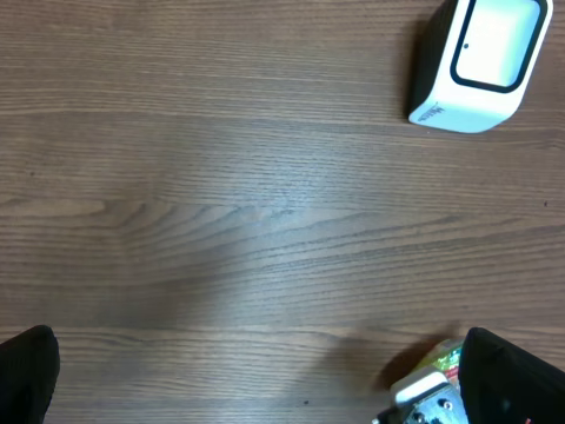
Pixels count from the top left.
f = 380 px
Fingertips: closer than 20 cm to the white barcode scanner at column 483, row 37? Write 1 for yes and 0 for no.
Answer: 0
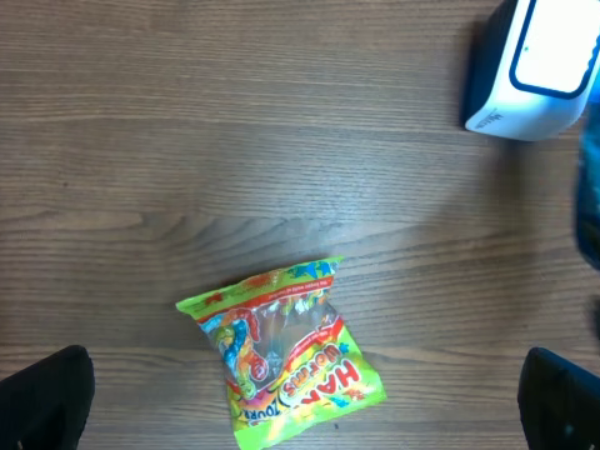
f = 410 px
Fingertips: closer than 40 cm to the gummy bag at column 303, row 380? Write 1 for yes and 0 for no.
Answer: 1
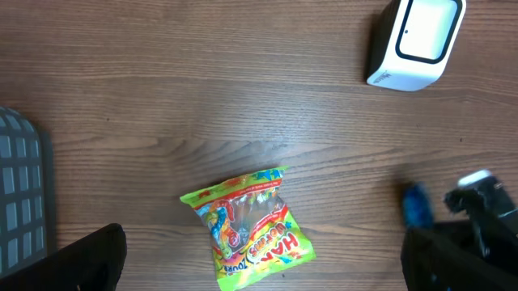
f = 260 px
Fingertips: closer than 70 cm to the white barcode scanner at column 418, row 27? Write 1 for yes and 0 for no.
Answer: 1
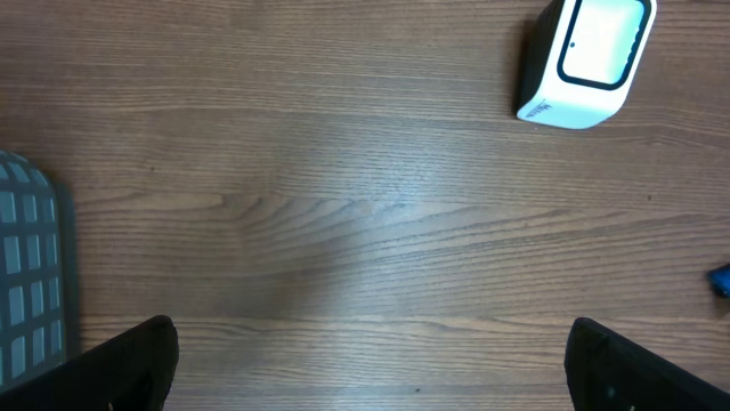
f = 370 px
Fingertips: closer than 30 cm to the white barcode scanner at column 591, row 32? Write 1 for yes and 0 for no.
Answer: 0
